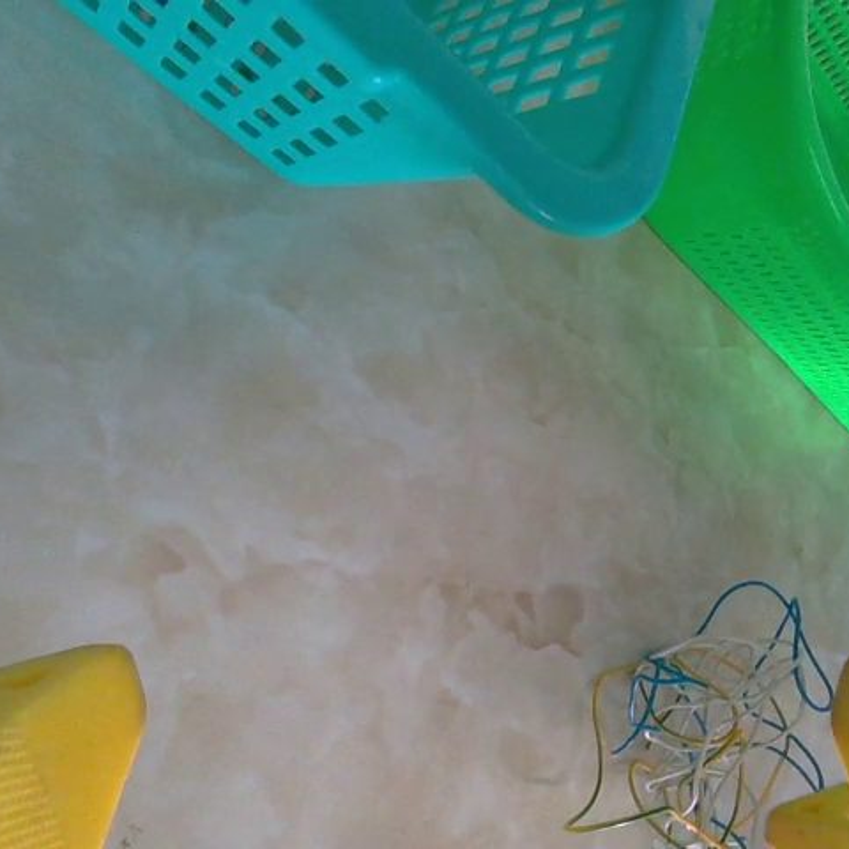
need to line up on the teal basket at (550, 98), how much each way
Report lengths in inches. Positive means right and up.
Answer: 0.6, 2.8
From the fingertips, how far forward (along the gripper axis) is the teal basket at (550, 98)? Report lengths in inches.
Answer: 4.6
